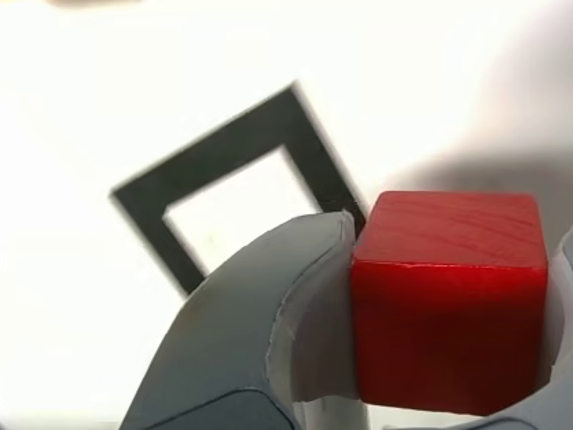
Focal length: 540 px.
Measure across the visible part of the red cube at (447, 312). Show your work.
Physical size ≈ 5.3 cm
Opposite edges: (445, 412), (451, 193)
Size in pixels = sqrt((451 - 445)^2 + (412 - 193)^2) = 219 px
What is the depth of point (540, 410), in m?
0.064
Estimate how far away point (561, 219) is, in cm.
20.1
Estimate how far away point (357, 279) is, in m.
0.113
